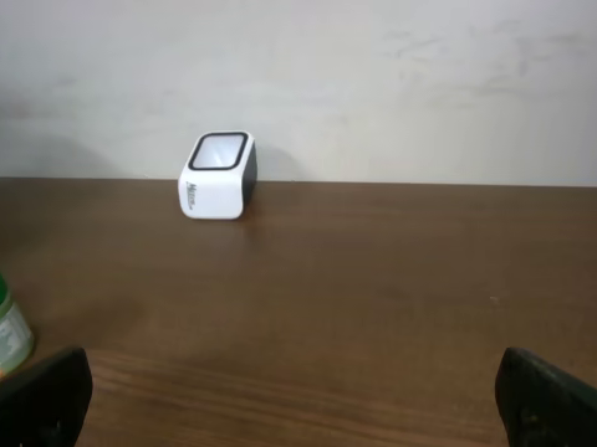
Prompt: Tell me the distance between the scanner near (218,176) and the spot at pixel (304,224).
[1] 4.5cm
[2] 2.7cm
[3] 12.9cm
[4] 7.6cm
Response: [3] 12.9cm

Prompt: Tell me the distance between the spot at pixel (475,313) and the spot at pixel (499,426).
[1] 11.1cm
[2] 24.3cm
Response: [1] 11.1cm

Prompt: Tell me the distance between the spot at pixel (142,221) and the spot at pixel (362,201).
[1] 65.3cm
[2] 94.5cm
[3] 31.2cm
[4] 45.2cm
Response: [3] 31.2cm

